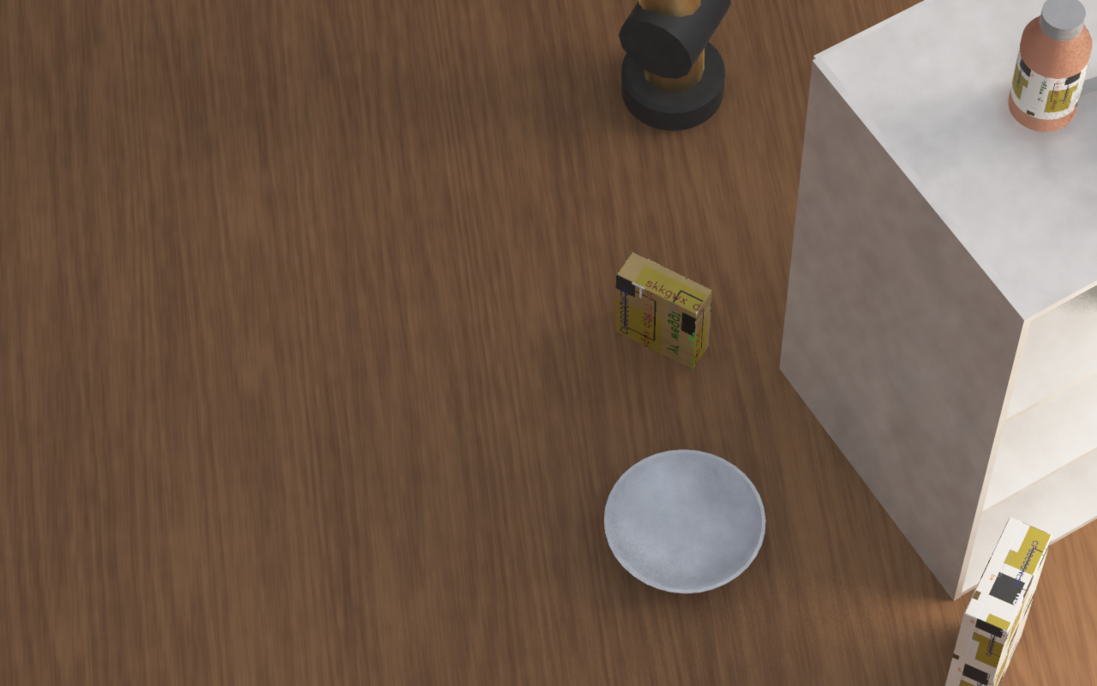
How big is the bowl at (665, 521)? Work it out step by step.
Physical span ≈ 13.3 cm
Edge pixels: (604, 521), (764, 521)
Span in pixels = 764 - 604 = 160 px
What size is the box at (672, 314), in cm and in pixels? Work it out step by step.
Physical span ≈ 9.0 cm
Edge pixels: (616, 287), (709, 333)
Span in pixels = √((709 - 616)² + (333 - 287)²) = 104 px
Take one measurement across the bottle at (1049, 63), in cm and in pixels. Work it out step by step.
Physical span ≈ 4.8 cm
Edge pixels: (1018, 56), (1085, 72)
Span in pixels = √((1085 - 1018)² + (72 - 56)²) = 69 px
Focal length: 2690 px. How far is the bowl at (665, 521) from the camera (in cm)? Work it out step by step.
Depth = focal length · physical span / span in pixels = 2690 · 13.3 / 160 = 223.6 cm
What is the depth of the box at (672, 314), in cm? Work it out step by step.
Depth = focal length · physical span / span in pixels = 2690 · 9.0 / 104 = 232.8 cm
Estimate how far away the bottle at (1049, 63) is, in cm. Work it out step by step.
Depth = focal length · physical span / span in pixels = 2690 · 4.8 / 69 = 187.1 cm
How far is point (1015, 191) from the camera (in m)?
1.905
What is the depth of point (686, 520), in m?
2.263
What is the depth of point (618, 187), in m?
2.445
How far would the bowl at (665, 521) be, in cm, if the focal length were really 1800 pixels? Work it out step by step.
Depth = focal length · physical span / span in pixels = 1800 · 13.3 / 160 = 149.6 cm
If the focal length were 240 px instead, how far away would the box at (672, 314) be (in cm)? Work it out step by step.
Depth = focal length · physical span / span in pixels = 240 · 9.0 / 104 = 20.8 cm
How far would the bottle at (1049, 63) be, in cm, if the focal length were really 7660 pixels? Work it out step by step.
Depth = focal length · physical span / span in pixels = 7660 · 4.8 / 69 = 532.9 cm
